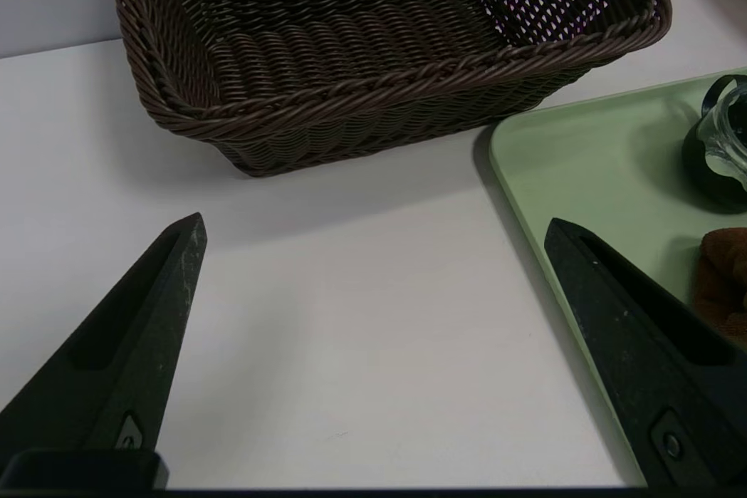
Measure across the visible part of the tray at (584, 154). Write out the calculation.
Physical span ≈ 14.8 cm
Opposite edges: (601, 98), (691, 285)
Span in the image = √((691 - 601)² + (285 - 98)²) = 208 px
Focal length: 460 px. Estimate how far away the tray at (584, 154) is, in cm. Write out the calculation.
Depth = focal length × physical span / span in the image = 460 × 14.8 / 208 = 32.7 cm
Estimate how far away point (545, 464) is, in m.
0.240
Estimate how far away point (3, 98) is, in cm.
35.0
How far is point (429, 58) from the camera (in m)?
0.353
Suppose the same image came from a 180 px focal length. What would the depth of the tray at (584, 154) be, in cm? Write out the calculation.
Depth = focal length × physical span / span in the image = 180 × 14.8 / 208 = 12.8 cm
